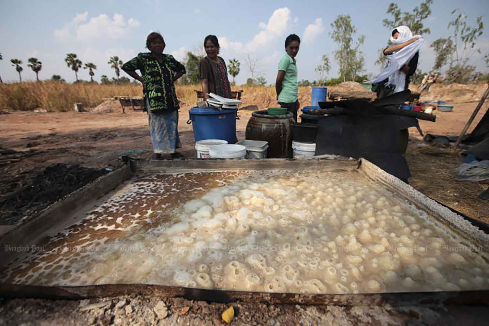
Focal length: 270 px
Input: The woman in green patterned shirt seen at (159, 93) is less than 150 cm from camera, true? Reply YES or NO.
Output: NO
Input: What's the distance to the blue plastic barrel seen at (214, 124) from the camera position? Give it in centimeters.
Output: ~315 cm
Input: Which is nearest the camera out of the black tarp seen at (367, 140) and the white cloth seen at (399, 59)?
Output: the black tarp
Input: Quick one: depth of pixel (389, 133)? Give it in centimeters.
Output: ~267 cm
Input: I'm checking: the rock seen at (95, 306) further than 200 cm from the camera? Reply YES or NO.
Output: NO
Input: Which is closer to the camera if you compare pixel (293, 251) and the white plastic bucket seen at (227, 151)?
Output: pixel (293, 251)
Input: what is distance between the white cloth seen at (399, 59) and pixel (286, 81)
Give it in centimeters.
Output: ~140 cm
